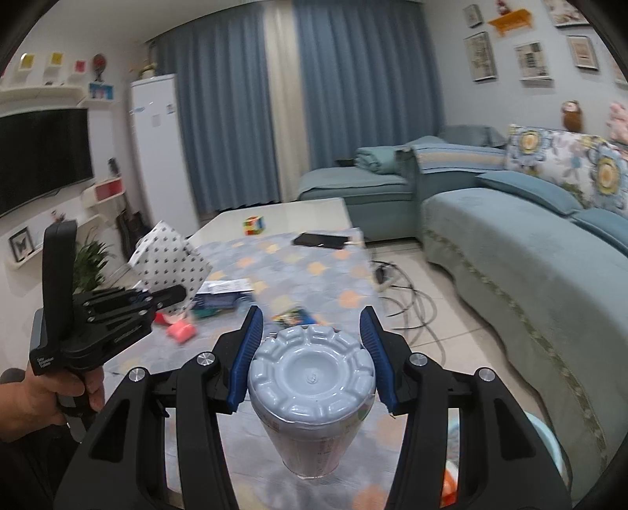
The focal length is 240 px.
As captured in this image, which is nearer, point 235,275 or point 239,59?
point 235,275

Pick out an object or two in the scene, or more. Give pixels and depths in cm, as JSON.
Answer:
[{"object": "plastic bottle", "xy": [311, 376], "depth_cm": 8.1}, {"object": "white fridge", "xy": [156, 153], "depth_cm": 170.3}]

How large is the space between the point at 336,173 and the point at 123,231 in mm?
1902

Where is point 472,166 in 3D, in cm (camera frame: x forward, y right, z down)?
(108.7, 90.3, -50.0)

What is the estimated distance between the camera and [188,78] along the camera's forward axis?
1769 mm

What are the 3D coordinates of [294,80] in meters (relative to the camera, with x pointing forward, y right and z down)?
(1.923, -0.190, -1.718)

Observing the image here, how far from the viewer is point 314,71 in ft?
6.17

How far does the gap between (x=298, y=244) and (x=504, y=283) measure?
2.309 feet

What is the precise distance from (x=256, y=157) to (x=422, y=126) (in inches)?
68.98

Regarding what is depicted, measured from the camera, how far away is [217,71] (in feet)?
5.82

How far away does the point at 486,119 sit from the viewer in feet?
4.58

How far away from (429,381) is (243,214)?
48.30 inches

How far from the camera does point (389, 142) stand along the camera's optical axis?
2185 millimetres

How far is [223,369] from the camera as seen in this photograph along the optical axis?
0.07m

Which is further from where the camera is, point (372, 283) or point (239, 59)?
point (239, 59)

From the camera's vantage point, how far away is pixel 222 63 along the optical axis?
1754 millimetres

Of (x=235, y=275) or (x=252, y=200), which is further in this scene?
(x=252, y=200)

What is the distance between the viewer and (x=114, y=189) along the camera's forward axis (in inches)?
57.08
